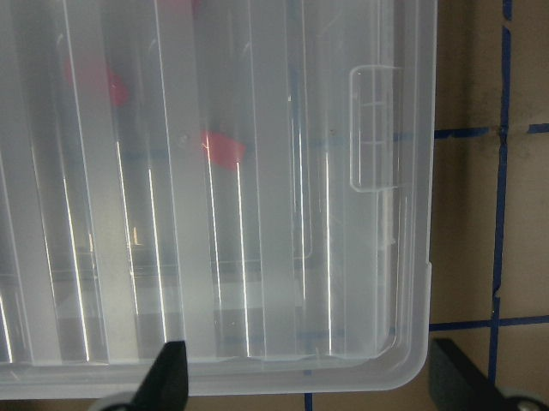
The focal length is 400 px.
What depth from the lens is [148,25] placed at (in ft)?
1.037

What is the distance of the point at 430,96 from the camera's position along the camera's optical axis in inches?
10.25

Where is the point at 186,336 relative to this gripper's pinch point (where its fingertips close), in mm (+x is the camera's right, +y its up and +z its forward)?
(-94, -59, 194)

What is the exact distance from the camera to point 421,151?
26.6cm

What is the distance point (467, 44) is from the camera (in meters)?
0.435

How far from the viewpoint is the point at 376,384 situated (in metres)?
0.298

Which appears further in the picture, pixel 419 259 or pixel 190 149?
pixel 190 149

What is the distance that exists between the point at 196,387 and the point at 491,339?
386 mm

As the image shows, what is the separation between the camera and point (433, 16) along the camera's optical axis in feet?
0.831

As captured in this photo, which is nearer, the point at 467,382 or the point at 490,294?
the point at 467,382

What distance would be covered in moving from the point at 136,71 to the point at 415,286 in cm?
27.5

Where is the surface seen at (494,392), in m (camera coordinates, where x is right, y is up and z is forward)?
(0.061, -0.054, 0.111)

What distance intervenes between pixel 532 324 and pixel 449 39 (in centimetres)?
36.4

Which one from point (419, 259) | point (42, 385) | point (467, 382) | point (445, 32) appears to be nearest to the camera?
point (467, 382)

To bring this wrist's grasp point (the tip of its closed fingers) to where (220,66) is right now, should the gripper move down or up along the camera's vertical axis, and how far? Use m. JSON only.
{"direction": "up", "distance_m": 0.172}

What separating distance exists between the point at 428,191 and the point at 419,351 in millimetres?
120

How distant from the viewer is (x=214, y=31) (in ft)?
1.043

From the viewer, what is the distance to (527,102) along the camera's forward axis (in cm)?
44.8

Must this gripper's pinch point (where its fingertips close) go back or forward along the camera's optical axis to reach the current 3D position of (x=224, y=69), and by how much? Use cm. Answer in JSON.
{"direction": "forward", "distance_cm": 16.5}

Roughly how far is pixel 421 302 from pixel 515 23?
34.3cm

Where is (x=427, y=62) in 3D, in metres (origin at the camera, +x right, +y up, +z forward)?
(0.096, 0.092, 0.257)

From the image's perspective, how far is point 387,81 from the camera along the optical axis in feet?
0.922

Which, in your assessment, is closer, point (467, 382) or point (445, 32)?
point (467, 382)

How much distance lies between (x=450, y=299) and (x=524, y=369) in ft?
0.472

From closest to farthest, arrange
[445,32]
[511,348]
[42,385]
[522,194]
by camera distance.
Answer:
[42,385] → [445,32] → [522,194] → [511,348]

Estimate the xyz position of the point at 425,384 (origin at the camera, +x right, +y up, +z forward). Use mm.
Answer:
(189, -234, 510)

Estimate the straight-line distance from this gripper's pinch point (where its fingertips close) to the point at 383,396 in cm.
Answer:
42.0
